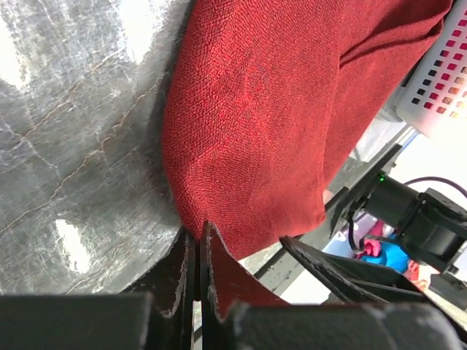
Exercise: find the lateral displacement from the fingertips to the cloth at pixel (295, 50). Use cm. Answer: 4.6 to the right
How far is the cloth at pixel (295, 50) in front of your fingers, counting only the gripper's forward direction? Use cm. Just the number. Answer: 7.7
